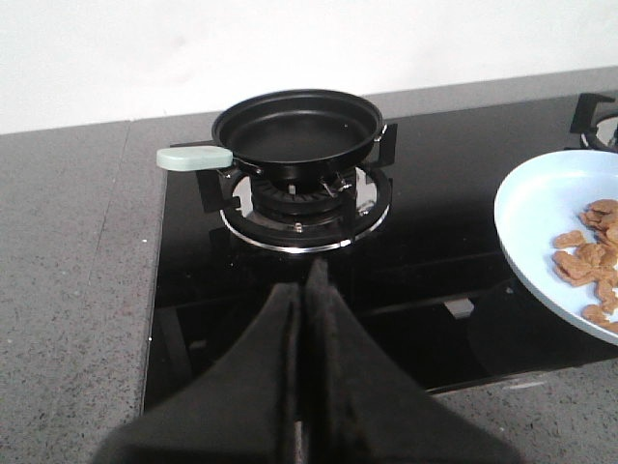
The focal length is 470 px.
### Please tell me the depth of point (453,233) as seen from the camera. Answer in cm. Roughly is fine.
Approximately 45 cm.

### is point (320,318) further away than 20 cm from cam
no

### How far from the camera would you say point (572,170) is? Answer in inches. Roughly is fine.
That's 16 in.

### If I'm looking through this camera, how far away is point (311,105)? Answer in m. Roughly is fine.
It's roughly 0.52 m from the lens.

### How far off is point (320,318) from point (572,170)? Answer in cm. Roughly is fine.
Roughly 38 cm in a straight line.

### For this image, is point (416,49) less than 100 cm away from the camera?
yes

